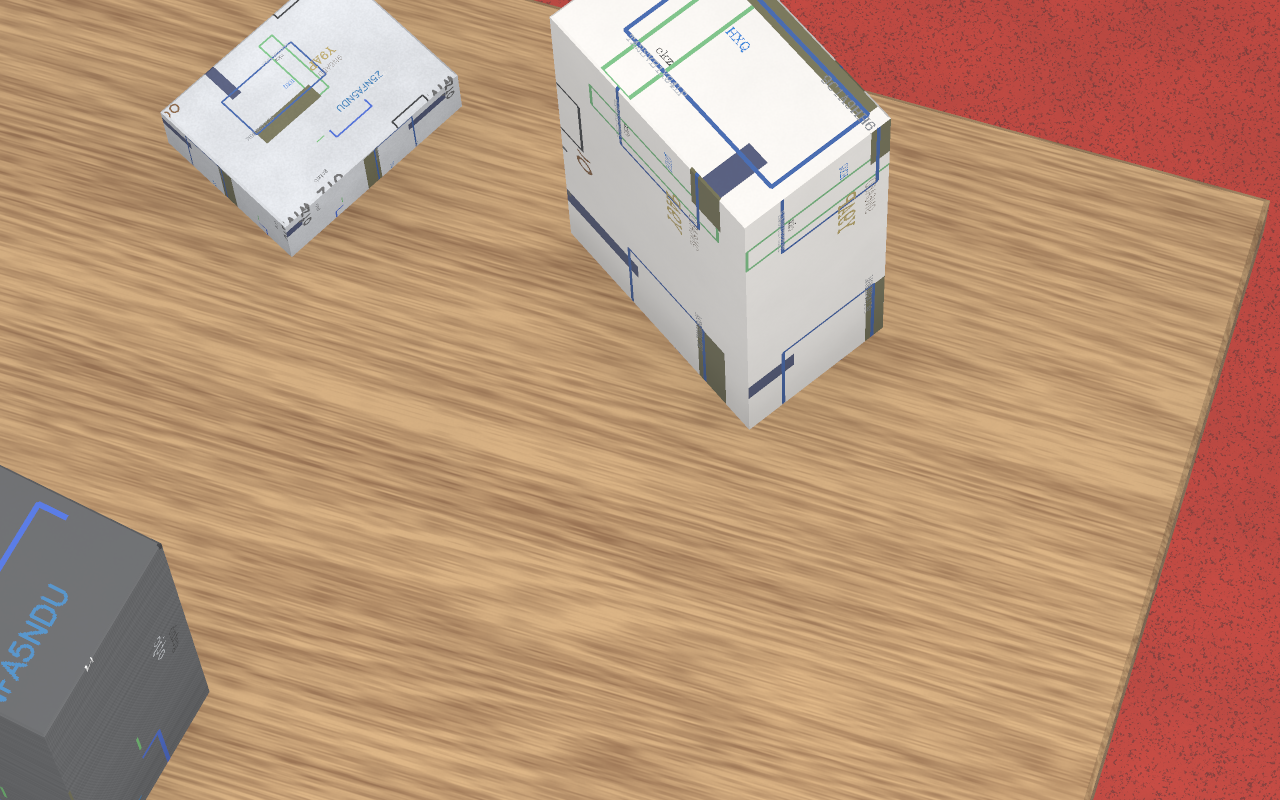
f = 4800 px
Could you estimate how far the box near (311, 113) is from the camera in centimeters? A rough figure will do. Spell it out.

one hundred seventy-three centimetres

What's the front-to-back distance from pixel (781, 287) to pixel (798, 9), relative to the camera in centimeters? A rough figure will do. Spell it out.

eighty-six centimetres

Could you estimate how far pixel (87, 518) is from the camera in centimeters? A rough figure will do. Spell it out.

one hundred fifty-four centimetres

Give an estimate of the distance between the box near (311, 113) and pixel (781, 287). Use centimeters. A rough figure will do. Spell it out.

twenty-one centimetres

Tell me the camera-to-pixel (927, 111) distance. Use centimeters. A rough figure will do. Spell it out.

one hundred seventy-five centimetres

